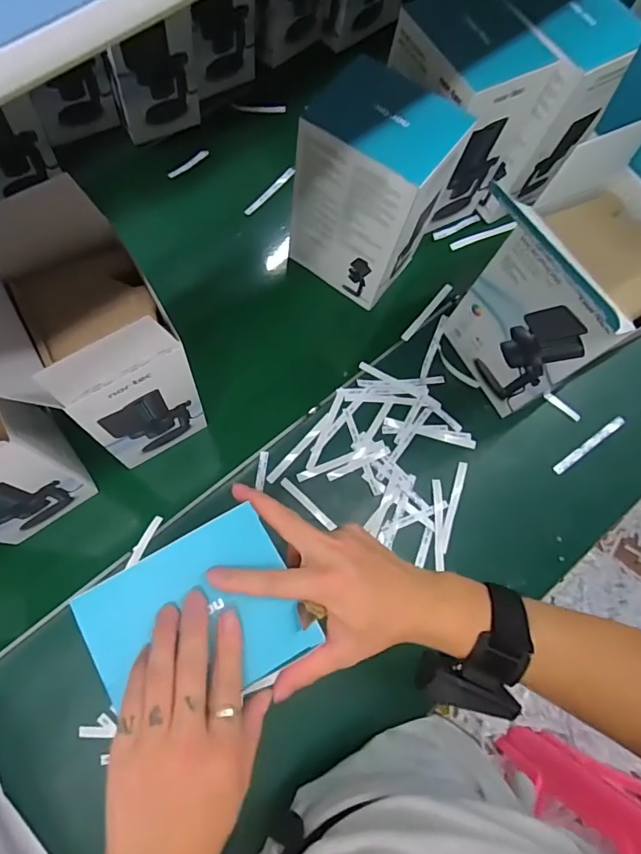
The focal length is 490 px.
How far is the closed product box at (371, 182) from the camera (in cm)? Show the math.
Edge pixels: (413, 83), (310, 272)
True span ≈ 26.8 cm
Apparent span = sqrt((413 - 310)^2 + (272 - 83)^2) = 215 px
Distance = focal length * true span / apparent span = 490 * 26.8 / 215 = 61.1 cm
